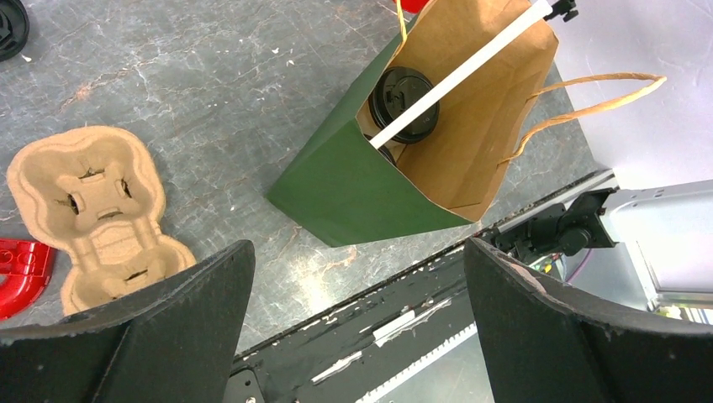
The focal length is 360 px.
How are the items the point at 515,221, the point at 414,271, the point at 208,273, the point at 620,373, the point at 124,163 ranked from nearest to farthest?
the point at 620,373 → the point at 208,273 → the point at 124,163 → the point at 414,271 → the point at 515,221

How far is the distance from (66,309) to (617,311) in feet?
1.228

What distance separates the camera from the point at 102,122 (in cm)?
39.5

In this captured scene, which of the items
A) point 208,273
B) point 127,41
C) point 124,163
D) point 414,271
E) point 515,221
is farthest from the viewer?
point 515,221

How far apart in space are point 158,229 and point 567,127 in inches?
30.32

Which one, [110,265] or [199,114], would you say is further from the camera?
[199,114]

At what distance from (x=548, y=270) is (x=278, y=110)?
0.539 meters

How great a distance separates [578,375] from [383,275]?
44.3 centimetres

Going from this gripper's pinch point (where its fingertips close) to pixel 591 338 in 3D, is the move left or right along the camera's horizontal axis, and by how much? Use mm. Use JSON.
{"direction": "right", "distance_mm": 44}

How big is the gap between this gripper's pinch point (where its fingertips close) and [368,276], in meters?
0.359

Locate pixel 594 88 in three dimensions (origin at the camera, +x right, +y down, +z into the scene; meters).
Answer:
(0.485, -0.238, 0.750)

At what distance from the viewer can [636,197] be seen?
0.479m

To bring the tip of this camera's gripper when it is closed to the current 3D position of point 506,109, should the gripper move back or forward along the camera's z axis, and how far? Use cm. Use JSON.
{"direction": "forward", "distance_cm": 17.4}

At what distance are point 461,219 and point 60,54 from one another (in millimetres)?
453

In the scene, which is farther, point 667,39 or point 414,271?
point 667,39

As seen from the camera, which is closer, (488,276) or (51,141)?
(488,276)

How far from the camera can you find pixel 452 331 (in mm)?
535

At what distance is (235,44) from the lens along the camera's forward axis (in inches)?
18.76

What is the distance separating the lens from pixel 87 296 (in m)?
0.311

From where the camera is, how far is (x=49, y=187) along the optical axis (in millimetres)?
323

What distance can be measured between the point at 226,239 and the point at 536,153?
57.9 cm

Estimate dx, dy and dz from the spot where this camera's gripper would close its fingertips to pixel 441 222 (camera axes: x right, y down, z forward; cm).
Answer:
(5.9, -0.5, 11.1)

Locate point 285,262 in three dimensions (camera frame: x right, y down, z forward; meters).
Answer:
(-0.096, 0.075, 0.454)

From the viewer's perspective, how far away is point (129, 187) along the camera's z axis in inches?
14.08

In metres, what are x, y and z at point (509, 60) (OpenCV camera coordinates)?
(0.147, -0.142, 0.358)

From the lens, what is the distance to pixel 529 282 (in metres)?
0.096

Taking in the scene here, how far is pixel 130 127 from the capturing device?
1.332 feet
